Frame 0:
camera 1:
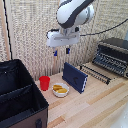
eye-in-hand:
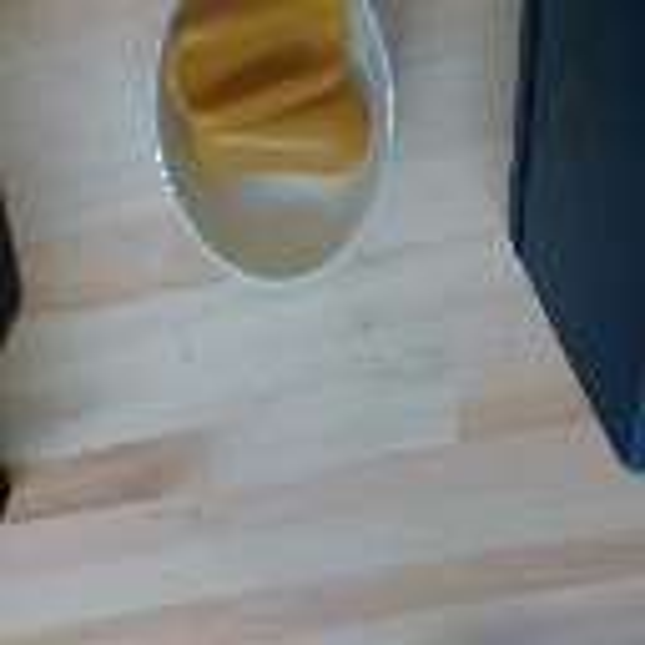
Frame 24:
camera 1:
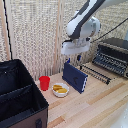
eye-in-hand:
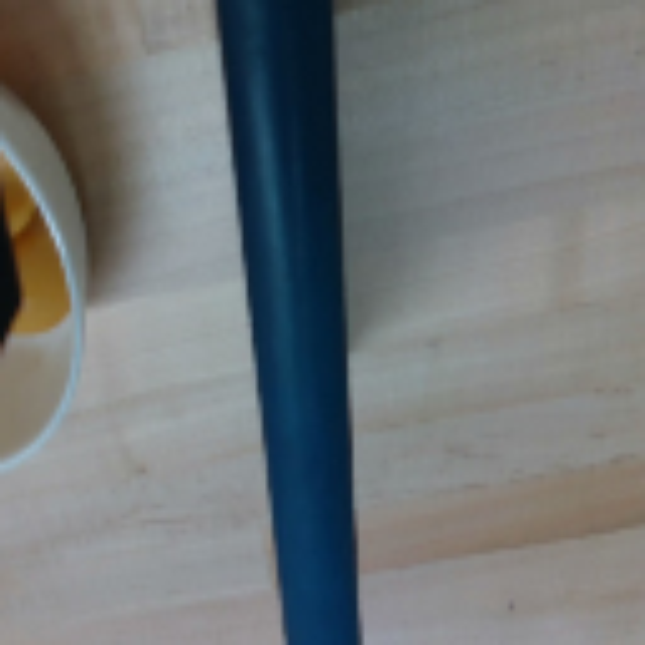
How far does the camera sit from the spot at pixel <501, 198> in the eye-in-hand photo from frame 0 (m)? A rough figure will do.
0.33
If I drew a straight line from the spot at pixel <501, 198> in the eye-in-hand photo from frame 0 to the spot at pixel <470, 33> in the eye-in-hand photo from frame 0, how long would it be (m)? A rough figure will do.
0.07
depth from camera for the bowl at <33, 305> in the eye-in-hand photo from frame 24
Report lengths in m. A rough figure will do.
0.24
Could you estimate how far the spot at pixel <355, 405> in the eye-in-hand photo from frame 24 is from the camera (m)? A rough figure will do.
0.30
